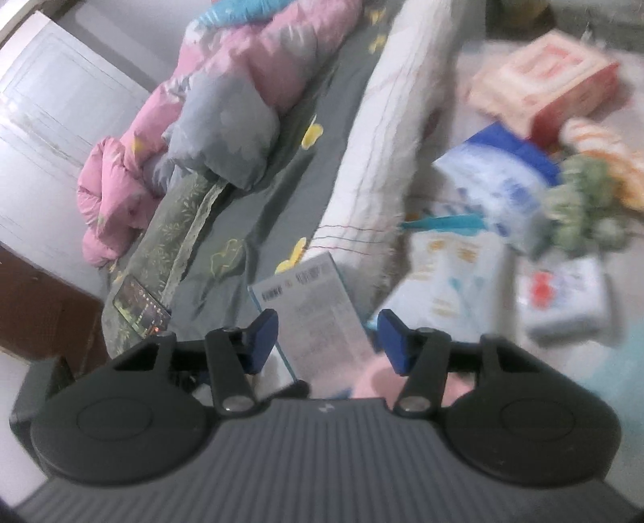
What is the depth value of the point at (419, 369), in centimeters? ~7.1 cm
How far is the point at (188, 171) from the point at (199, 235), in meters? ~0.216 m
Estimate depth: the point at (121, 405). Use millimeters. ~48 mm
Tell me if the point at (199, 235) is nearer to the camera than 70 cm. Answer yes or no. yes
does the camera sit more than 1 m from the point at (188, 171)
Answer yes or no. no
